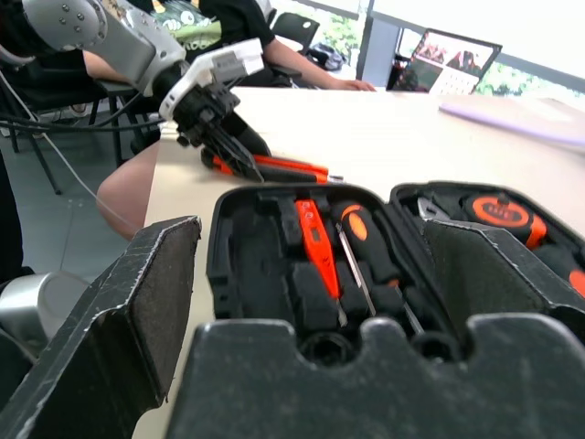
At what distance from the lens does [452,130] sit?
52.3 cm

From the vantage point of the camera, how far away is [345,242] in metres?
0.27

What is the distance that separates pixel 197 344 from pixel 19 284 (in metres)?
0.40

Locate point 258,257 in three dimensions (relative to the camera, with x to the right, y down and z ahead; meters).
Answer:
(-0.022, 0.029, 0.266)

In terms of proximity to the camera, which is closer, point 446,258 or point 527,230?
point 446,258

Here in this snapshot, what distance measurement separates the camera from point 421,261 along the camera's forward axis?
0.25 meters

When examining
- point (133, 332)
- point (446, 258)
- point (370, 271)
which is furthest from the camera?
point (370, 271)

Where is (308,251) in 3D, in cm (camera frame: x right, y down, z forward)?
(1.4, 2.4, 26.2)

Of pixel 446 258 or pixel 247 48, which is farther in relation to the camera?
pixel 247 48

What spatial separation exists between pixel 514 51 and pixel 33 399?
111.4 cm

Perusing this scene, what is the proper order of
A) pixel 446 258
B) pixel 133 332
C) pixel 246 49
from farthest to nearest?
pixel 246 49
pixel 446 258
pixel 133 332

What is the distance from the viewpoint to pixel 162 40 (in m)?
0.34

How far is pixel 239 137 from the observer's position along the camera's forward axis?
36.1 cm

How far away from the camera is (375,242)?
0.27 m

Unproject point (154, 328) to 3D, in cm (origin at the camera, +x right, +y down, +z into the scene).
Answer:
(-2.5, 2.0, 6.5)

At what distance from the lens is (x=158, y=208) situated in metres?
0.32

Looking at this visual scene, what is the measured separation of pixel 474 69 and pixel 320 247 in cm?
78.4

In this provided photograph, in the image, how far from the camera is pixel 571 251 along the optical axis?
27.4cm

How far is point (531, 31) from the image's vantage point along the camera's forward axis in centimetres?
84.4

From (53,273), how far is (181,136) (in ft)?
0.65

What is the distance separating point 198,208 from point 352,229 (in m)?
0.14

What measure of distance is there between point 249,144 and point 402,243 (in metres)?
0.18
